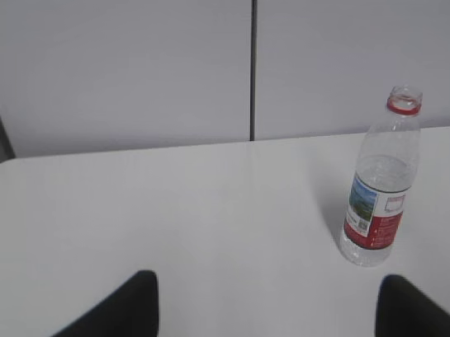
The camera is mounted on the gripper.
> Would the bottle near (388,158) make it through a 4 inches-wide passage? Answer yes or no.
yes
> Where along the depth axis is the bottle near (388,158), counting from the camera (inches)?
16 inches
